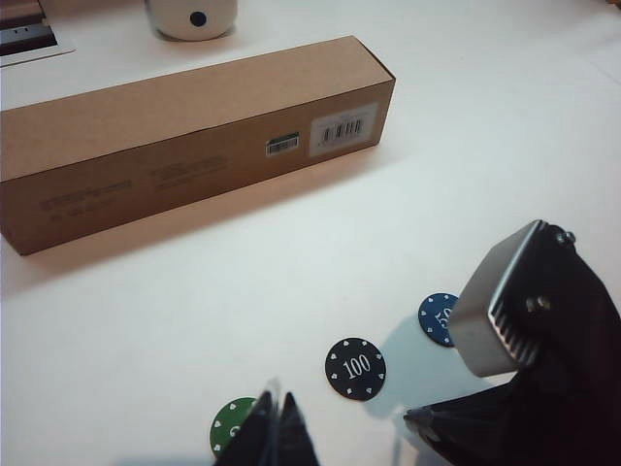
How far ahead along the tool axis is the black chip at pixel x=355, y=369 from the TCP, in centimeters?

13.7 cm.

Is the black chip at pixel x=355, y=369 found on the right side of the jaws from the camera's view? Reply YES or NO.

YES.

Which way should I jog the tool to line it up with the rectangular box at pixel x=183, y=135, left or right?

Left.

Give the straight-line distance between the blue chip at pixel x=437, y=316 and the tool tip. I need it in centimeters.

22.9 cm.

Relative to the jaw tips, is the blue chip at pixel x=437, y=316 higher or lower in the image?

Higher.

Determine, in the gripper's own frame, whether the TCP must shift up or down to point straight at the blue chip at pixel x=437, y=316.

Down.

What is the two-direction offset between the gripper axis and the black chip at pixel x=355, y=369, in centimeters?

3.1 cm to the right / 13.0 cm down.

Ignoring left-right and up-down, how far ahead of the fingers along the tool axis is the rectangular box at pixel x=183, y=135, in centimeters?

21.9 cm.

